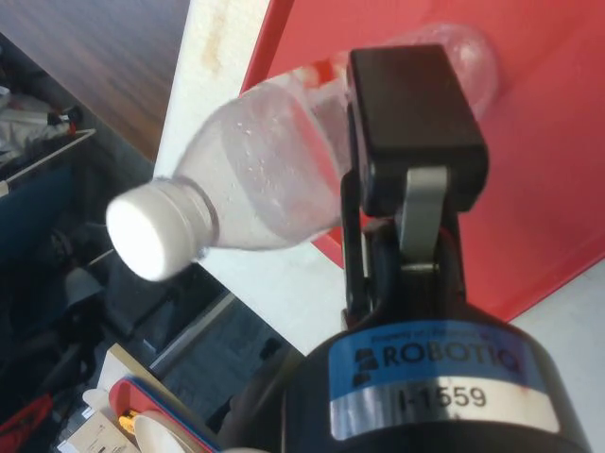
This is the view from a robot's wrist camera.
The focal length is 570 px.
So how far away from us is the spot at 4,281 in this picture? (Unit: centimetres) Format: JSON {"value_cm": 210.8}
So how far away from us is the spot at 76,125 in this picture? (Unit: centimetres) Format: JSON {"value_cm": 216.5}
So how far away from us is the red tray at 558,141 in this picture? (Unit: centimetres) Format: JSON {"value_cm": 32.9}
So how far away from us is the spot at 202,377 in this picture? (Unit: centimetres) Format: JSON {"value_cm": 299.7}
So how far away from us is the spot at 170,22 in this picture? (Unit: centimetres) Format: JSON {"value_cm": 47.5}
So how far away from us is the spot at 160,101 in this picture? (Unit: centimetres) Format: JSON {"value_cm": 55.6}
